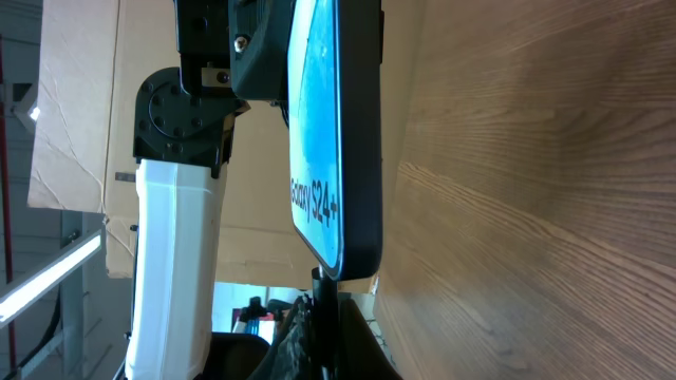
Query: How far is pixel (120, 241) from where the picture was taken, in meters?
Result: ~0.842 meters.
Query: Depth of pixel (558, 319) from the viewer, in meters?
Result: ~0.350 meters.
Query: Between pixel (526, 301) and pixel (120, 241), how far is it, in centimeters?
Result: ~87.5 centimeters.
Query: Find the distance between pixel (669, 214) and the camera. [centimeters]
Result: ~26.0 centimeters.
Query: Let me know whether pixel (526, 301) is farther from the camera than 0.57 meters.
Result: No.
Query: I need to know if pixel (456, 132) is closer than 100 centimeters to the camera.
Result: Yes.
